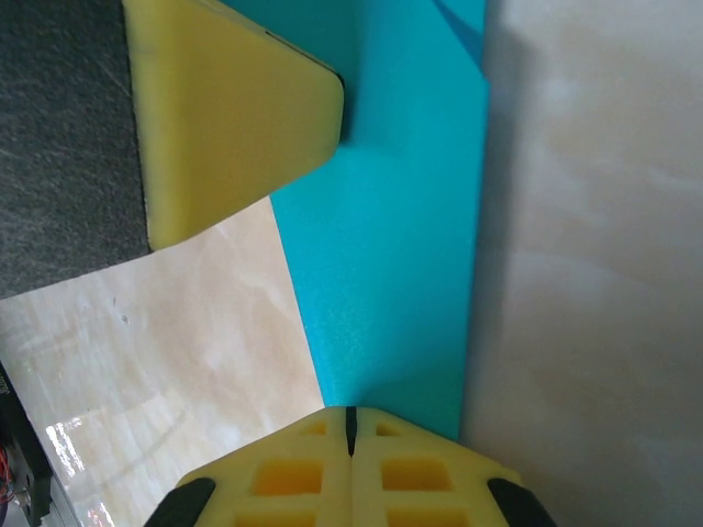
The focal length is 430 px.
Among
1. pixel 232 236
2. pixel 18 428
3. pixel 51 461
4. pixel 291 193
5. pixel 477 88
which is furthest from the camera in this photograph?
pixel 18 428

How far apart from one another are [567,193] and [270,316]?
0.07 m

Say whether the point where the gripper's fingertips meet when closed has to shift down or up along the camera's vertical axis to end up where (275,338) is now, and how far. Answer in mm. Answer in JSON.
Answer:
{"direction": "up", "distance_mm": 17}

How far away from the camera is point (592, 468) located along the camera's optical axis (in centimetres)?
6.5

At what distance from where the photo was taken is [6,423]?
312 millimetres

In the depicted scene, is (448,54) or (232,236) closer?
(448,54)

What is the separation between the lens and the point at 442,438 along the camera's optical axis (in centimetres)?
7.6

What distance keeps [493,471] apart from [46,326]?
260mm

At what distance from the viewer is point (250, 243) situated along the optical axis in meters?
0.11

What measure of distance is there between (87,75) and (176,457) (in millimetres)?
151

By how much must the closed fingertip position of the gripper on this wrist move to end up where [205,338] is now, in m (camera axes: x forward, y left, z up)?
(0.039, 0.045, 0.014)

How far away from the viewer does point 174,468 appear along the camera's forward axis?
162 millimetres

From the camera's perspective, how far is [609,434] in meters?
0.06

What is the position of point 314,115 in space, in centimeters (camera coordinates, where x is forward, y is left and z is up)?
(7.3, 0.6, 2.6)

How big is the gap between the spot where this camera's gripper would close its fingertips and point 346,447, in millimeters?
21

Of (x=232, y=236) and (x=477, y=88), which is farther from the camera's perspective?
(x=232, y=236)

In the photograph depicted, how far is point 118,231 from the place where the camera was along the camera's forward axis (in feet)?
0.17

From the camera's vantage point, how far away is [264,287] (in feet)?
0.36

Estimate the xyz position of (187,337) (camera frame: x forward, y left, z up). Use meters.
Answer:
(0.139, 0.053, -0.022)

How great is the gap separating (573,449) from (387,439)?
0.098 feet

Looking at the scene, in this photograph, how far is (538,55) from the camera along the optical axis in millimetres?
61

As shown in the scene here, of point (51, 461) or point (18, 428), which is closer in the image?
point (51, 461)

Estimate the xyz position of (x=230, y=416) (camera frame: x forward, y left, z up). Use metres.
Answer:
(0.130, 0.037, -0.045)

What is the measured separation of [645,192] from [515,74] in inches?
0.98

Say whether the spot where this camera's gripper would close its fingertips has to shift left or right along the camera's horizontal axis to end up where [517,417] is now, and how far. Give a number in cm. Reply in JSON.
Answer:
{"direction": "right", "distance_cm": 2.7}

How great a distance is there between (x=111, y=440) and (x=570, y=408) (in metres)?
0.21

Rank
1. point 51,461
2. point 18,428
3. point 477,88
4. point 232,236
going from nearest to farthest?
1. point 477,88
2. point 232,236
3. point 51,461
4. point 18,428
